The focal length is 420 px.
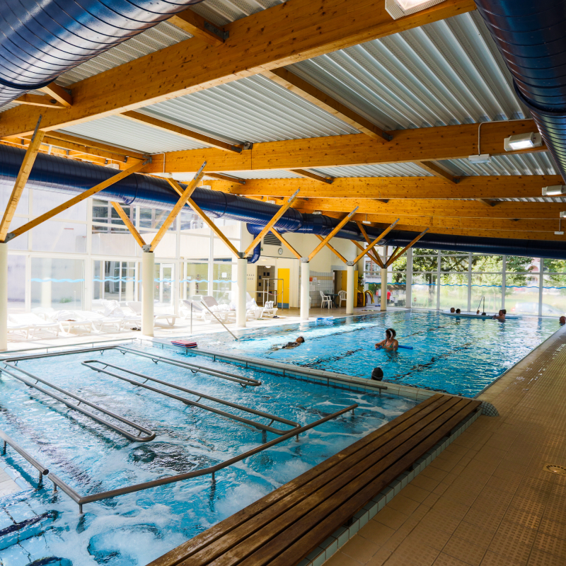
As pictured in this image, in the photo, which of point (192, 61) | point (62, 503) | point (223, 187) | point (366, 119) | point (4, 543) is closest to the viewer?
point (4, 543)

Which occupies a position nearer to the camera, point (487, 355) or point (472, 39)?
point (472, 39)

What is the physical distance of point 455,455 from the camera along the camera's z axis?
4.05 metres

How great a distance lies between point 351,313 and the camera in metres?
18.5

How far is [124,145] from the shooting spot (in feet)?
29.6

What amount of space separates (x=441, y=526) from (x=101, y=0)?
3692 mm

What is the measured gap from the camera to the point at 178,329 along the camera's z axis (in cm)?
1256

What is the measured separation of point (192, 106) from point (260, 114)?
3.33ft

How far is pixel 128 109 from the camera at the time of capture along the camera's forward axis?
16.9 ft

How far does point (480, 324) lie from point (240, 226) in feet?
35.4

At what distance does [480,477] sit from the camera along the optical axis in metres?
3.56

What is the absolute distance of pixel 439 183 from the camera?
9.91 metres

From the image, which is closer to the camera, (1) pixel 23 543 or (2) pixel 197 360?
(1) pixel 23 543

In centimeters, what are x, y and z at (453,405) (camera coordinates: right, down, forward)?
(217, 156, 534)

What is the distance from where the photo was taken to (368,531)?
2.79 meters

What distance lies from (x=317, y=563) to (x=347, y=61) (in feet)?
15.1

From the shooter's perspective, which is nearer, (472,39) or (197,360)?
(472,39)

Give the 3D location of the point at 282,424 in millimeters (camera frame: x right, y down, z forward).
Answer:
(-4, 1804, 5340)

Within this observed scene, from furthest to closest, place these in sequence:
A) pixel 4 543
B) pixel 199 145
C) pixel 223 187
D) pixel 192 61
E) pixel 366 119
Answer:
pixel 223 187, pixel 199 145, pixel 366 119, pixel 192 61, pixel 4 543

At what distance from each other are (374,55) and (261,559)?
4579mm

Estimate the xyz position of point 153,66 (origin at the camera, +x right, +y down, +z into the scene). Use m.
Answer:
(-1.46, -2.44, 4.74)

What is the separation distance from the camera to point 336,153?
7.25 metres

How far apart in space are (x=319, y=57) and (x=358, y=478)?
4.16 m
